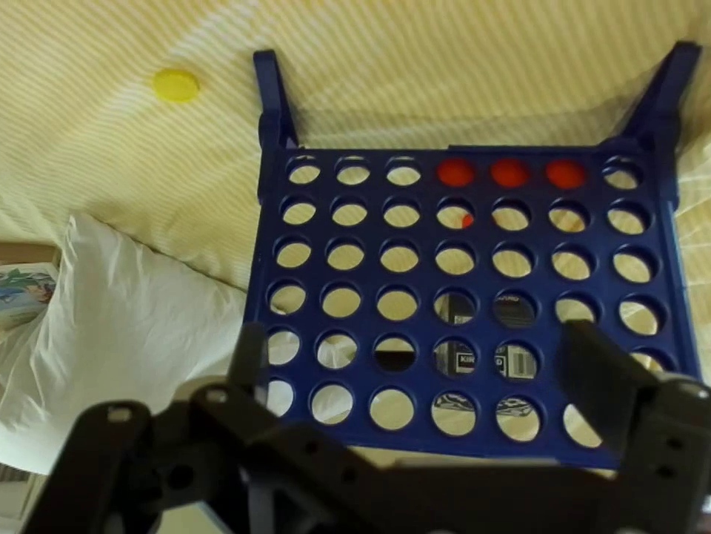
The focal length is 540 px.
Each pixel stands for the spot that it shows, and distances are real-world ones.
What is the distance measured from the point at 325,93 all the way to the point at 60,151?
24.7 cm

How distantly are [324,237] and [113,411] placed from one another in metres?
0.258

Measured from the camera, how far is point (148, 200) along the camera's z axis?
512 millimetres

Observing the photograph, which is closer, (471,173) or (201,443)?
(201,443)

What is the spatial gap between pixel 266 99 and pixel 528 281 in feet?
0.692

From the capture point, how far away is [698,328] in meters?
0.624

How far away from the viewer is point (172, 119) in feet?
1.369

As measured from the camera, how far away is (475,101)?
1.259ft

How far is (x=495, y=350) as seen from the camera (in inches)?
12.63

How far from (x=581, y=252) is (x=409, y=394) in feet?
0.448

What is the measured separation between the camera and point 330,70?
37.0 cm

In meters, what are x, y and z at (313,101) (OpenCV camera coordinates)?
(-0.031, -0.120, 0.394)

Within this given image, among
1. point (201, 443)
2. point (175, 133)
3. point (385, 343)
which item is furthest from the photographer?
point (175, 133)

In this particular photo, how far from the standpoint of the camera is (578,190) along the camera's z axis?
0.356 m

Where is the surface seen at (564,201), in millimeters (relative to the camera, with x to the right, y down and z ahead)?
(131, -41, 353)

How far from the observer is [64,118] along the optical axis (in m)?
0.421

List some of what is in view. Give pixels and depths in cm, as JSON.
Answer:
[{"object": "book", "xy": [5, 289], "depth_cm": 65.2}, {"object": "loose chip", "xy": [466, 222], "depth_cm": 36.6}]

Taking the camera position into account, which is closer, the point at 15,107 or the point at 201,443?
the point at 201,443
